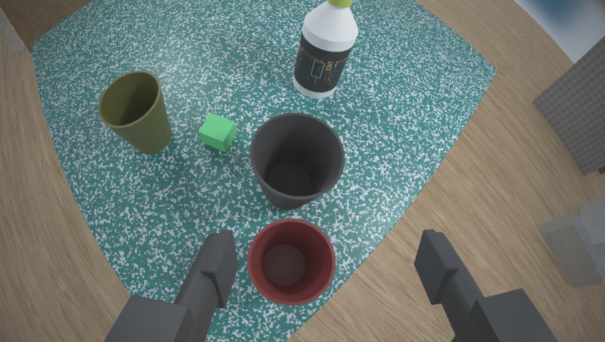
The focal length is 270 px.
Prompt: How far is the cup seen at (296, 159) from where the fingertips are?
Response: The gap from the gripper tips to the cup seen at (296, 159) is around 0.22 metres.

Prompt: What does the arm have to do, in the gripper's frame, to bring its fingertips to the block?
Response: Measured from the fingertips in the gripper frame, the block lies 0.12 metres left, 0.00 metres up and 0.21 metres forward.

Prompt: Say the move that gets the fingers lined up with the cup seen at (132, 106).
Response: Lining up the fingers on the cup seen at (132, 106) means moving them 0.24 metres left and 0.05 metres up.

Prompt: How far ahead along the tool axis is the cup seen at (132, 106) from the TCP?
Response: The gripper's remaining advance to be level with the cup seen at (132, 106) is 0.20 metres.

Prompt: aligned with the bottle within 0.05 metres?
Response: no

Prompt: Left/right offset of the cup seen at (291, 261) with respect to the end effector?
Response: Centering the tool tip on the cup seen at (291, 261) calls for a sideways translation of 0.03 metres left.

